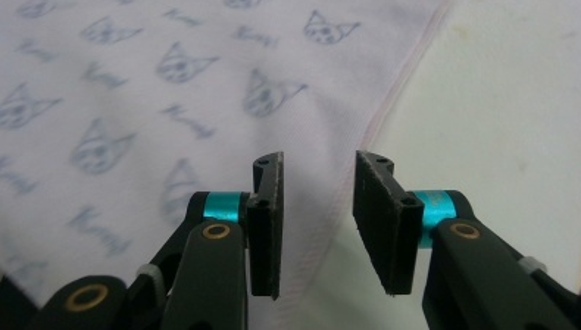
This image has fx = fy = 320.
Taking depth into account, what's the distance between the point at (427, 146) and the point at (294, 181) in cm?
About 5.8 centimeters.

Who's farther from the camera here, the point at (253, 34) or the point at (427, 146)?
The point at (253, 34).

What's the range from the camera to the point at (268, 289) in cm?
About 7.6 centimeters.

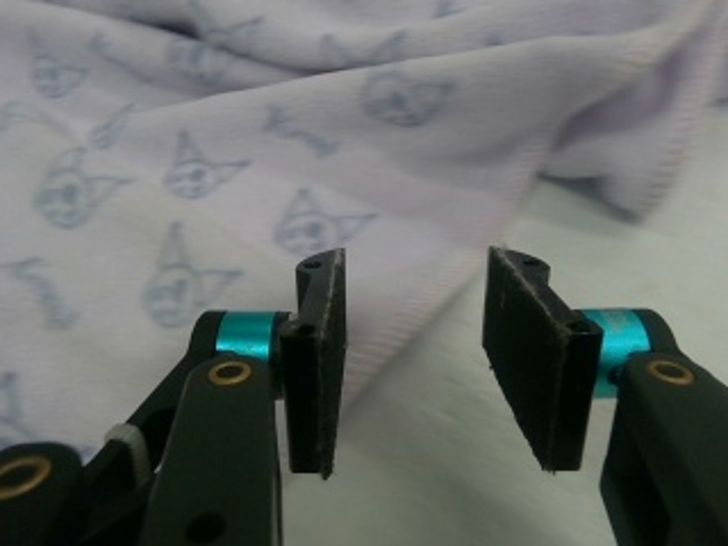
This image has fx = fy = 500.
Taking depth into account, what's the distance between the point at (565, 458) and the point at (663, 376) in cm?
About 1.9 centimeters.

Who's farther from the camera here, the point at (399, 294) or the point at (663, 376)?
The point at (399, 294).

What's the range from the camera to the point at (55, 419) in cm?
About 11.0 centimeters.

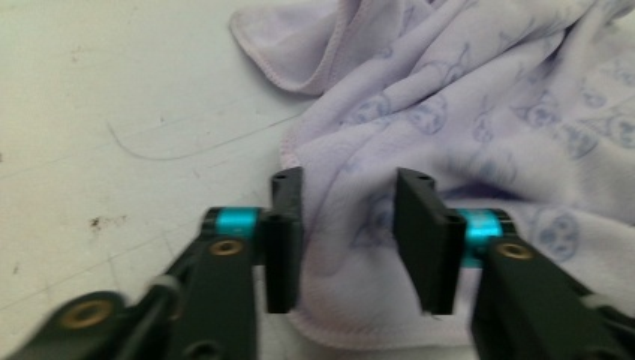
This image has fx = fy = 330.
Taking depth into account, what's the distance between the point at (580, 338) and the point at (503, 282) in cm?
About 1.4 centimeters.

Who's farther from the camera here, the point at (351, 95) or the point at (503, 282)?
The point at (351, 95).

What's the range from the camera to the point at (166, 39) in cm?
About 20.0 centimeters.

